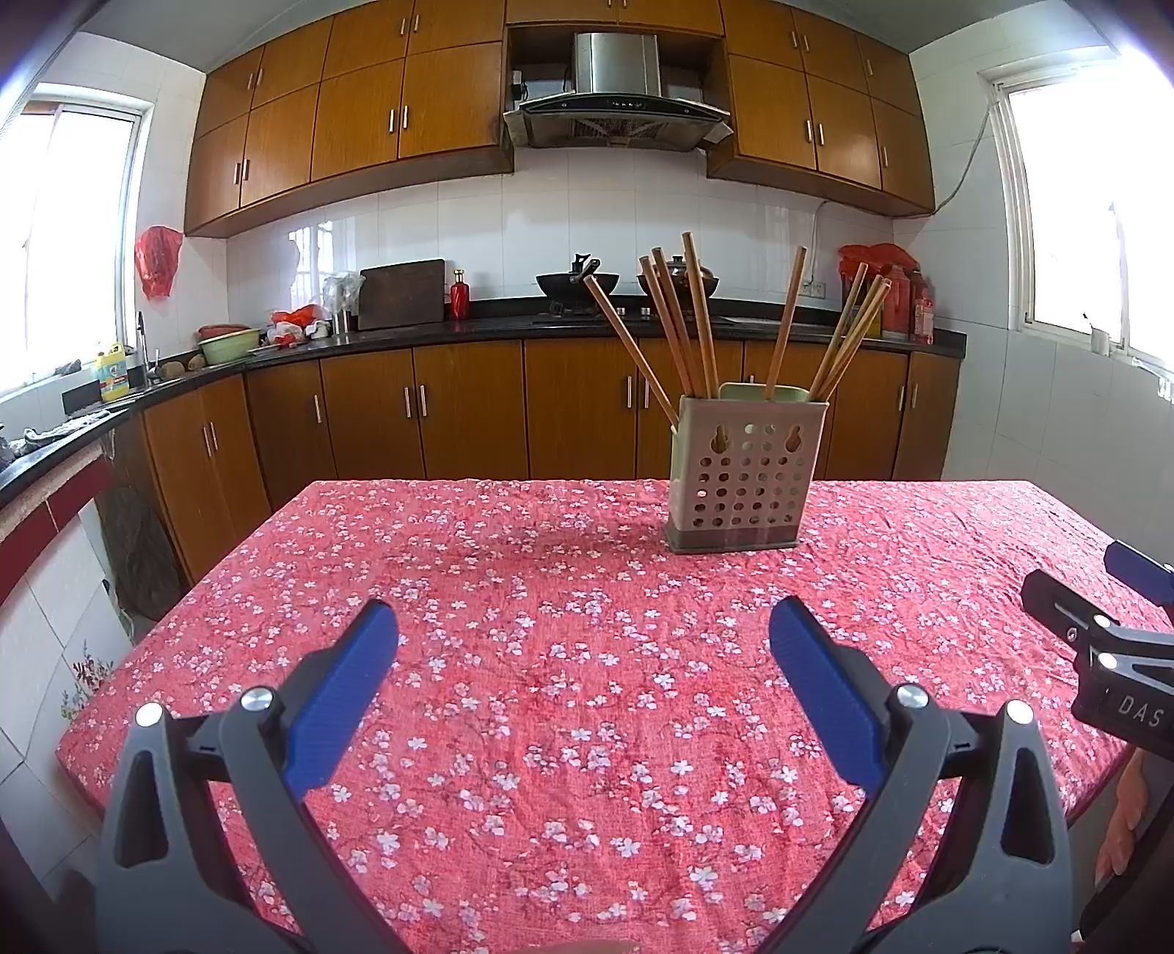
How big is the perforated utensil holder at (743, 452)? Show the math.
Actual span ≈ 15.6 cm
Edge pixels: (740, 551), (753, 384)
Apparent span = √((753 - 740)² + (551 - 384)²) = 168 px
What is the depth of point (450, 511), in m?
0.47
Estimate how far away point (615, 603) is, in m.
0.33
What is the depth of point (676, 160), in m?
1.67
